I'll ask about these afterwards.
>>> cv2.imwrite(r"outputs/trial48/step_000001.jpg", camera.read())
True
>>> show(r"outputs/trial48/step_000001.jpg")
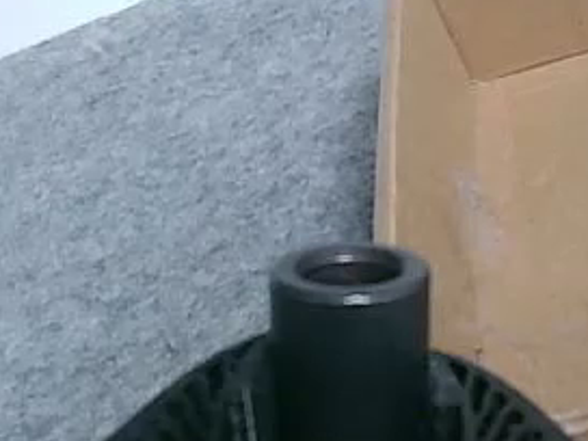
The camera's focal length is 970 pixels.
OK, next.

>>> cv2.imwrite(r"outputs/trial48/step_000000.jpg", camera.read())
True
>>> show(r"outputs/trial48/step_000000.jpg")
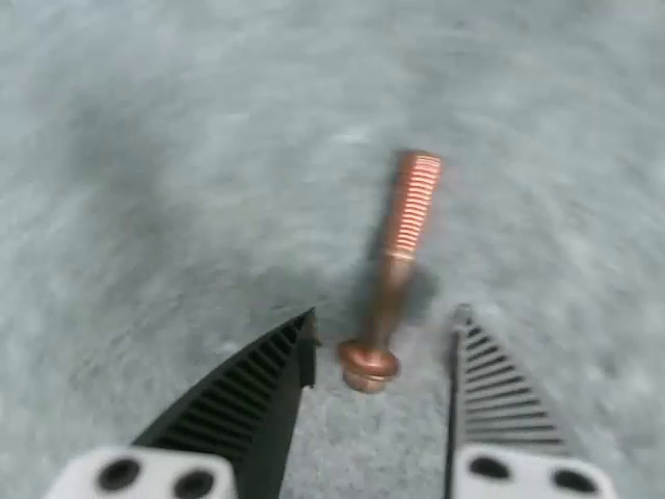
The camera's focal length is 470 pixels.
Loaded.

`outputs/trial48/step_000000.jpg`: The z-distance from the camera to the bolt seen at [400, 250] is 142 millimetres.
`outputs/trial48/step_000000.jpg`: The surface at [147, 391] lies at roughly 197 millimetres from the camera.
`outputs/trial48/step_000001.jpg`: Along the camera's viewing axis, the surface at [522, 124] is 264 millimetres out.
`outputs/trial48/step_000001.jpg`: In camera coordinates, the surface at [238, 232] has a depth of 287 millimetres.
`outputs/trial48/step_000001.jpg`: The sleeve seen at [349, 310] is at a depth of 112 millimetres.
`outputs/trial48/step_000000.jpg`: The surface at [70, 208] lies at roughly 177 millimetres from the camera.
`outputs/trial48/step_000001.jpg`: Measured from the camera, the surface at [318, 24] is 354 millimetres away.
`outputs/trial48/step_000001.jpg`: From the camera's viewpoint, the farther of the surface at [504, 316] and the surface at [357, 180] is the surface at [357, 180].
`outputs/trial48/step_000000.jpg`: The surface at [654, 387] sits 134 millimetres from the camera.
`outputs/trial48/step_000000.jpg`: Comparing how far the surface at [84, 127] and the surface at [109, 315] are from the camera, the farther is the surface at [109, 315].
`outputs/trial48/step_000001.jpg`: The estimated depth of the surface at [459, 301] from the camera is 210 millimetres.
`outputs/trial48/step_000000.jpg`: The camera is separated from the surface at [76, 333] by 198 millimetres.
